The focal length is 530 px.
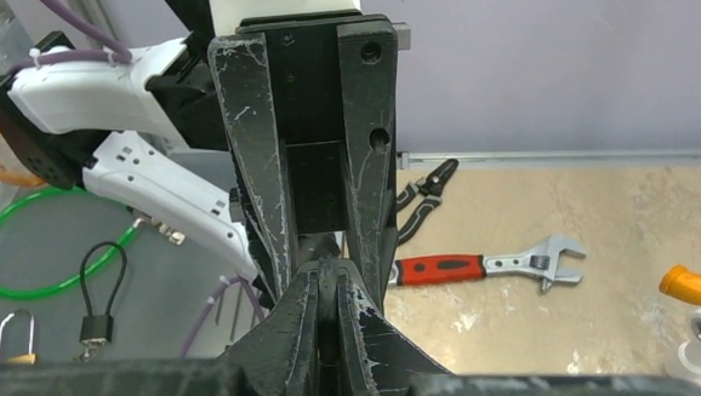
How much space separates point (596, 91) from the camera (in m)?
0.72

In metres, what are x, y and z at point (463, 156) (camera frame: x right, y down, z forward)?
(0.166, -0.061, 0.780)

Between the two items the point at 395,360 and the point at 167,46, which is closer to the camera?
the point at 395,360

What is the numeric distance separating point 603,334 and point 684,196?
24.2cm

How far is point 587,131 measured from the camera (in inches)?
30.74

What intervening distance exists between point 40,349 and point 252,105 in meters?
0.59

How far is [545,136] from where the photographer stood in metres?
0.79

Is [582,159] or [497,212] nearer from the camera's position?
[497,212]

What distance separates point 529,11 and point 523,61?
0.242 feet

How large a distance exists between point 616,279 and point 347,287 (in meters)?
0.60

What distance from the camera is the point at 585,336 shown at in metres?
0.59

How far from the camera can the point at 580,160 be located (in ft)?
2.49

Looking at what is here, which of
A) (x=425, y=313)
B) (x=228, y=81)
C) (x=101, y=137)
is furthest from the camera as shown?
(x=425, y=313)

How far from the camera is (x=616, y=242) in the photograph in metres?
0.66

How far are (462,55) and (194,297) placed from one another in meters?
0.46

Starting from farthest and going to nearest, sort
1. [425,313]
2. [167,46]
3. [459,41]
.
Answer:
[459,41] → [425,313] → [167,46]

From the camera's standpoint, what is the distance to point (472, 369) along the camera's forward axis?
58.1cm

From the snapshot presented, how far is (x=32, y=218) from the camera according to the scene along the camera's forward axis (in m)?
0.75

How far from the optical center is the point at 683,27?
0.64 meters

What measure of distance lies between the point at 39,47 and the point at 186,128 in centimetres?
20.3

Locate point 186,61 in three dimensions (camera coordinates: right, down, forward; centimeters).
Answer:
(-11.2, -9.3, 35.3)

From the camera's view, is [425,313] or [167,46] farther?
[425,313]

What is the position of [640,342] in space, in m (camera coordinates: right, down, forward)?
(0.320, 0.159, 0.585)
